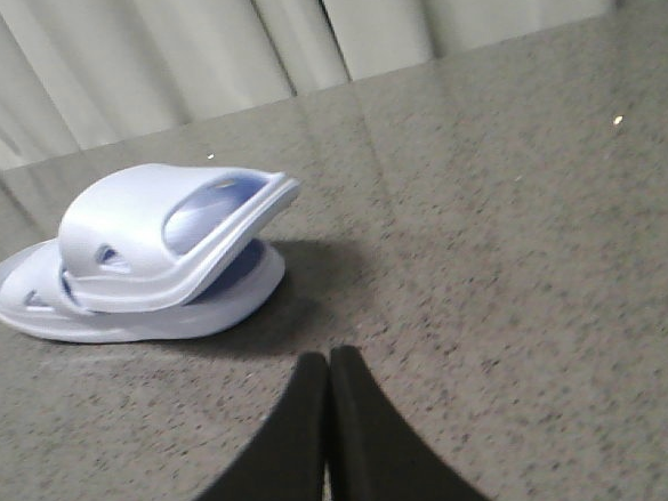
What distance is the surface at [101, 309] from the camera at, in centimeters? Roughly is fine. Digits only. 33
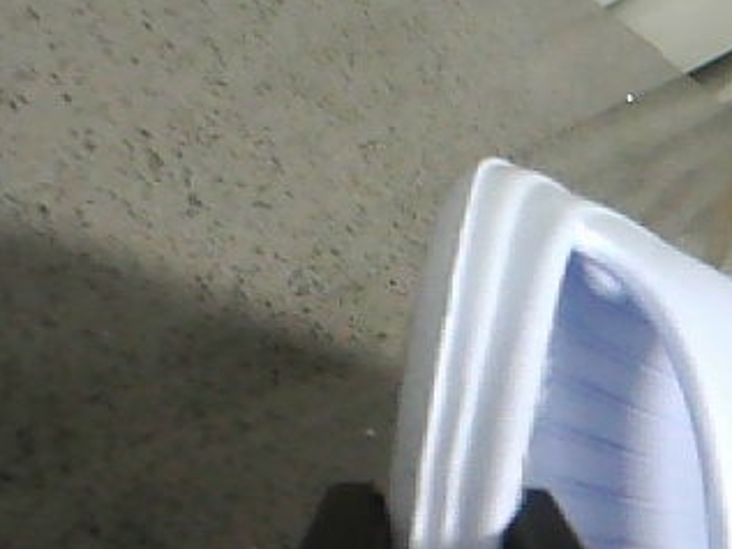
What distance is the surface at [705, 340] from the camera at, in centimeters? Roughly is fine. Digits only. 16
